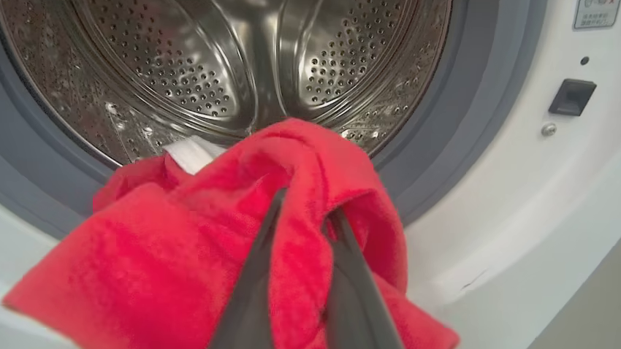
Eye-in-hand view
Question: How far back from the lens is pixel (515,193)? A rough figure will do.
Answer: 10 in

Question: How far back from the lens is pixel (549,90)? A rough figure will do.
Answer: 8 in

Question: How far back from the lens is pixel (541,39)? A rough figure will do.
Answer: 7 in

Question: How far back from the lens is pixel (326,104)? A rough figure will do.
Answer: 21 in

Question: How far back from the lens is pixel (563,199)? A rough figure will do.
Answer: 10 in

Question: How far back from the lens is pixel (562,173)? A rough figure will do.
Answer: 9 in

